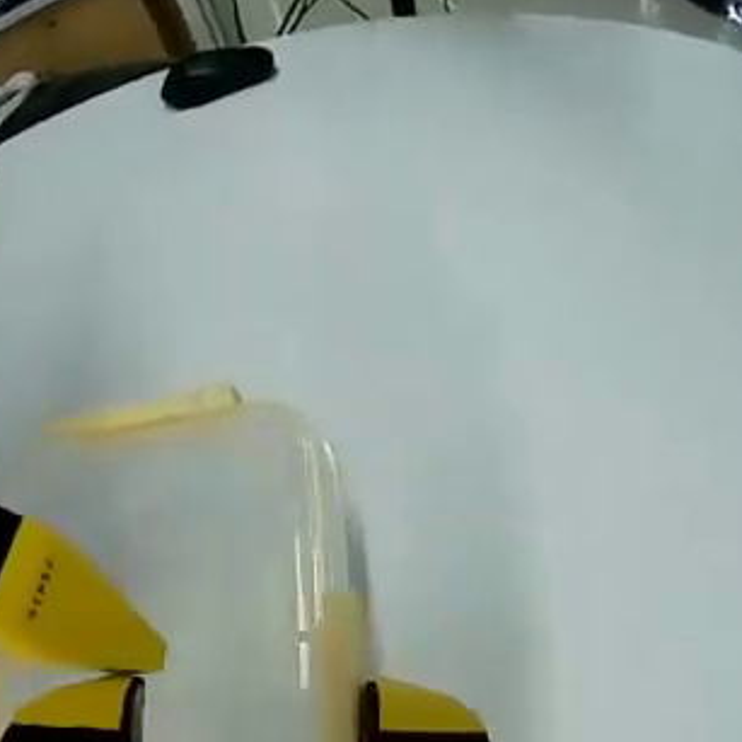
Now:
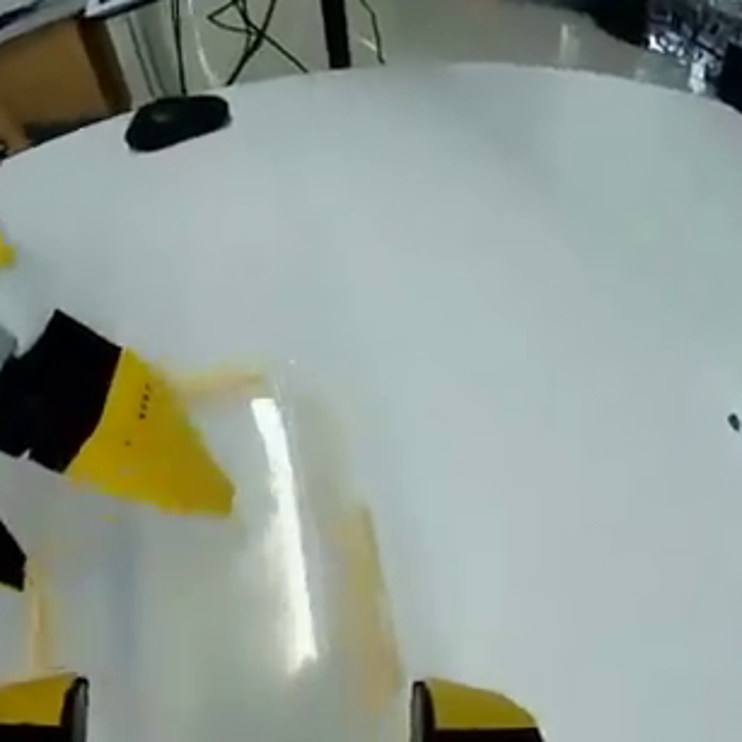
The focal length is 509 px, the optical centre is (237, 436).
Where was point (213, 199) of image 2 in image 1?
[250, 162]
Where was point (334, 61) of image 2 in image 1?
[398, 9]
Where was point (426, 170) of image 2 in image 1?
[491, 132]
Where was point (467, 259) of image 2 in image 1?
[535, 240]
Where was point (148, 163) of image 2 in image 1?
[184, 121]
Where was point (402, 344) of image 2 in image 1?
[451, 342]
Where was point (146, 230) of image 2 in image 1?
[175, 198]
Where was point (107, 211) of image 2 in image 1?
[137, 176]
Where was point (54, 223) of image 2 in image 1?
[82, 190]
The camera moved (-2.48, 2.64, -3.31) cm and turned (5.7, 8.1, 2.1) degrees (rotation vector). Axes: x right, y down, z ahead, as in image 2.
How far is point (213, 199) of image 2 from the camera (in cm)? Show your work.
Same point in image 1: (250, 162)
Lens distortion: too large to triangulate
Depth ~ 35.8 cm
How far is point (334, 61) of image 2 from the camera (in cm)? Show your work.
Same point in image 1: (398, 9)
Lens distortion: too large to triangulate
Depth ~ 62.2 cm
